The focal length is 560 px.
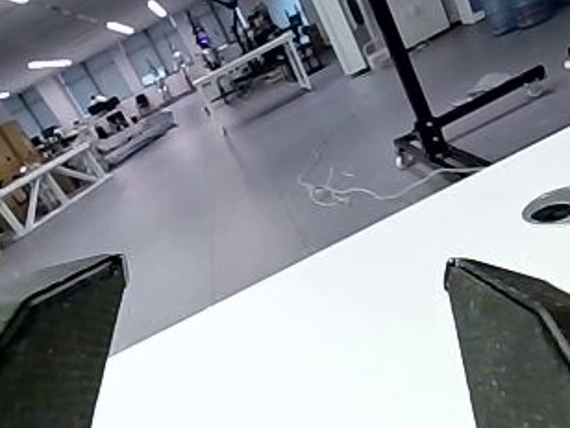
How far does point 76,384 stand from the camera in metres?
0.079

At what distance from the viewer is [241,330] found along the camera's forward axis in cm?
47.7

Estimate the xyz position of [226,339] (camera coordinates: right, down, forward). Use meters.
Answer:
(-0.049, 0.106, 0.471)

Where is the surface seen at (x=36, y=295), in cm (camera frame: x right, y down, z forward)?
(-3.2, 1.1, 7.4)

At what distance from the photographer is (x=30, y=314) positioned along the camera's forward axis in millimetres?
70

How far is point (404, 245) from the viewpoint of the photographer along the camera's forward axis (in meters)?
0.477

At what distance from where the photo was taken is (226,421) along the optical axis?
37.2 cm

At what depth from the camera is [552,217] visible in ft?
1.343

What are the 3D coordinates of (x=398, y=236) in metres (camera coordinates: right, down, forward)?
(0.101, 0.020, 0.496)

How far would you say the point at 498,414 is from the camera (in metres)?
0.080

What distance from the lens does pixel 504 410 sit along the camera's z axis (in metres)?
0.077

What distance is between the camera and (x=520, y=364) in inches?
2.82
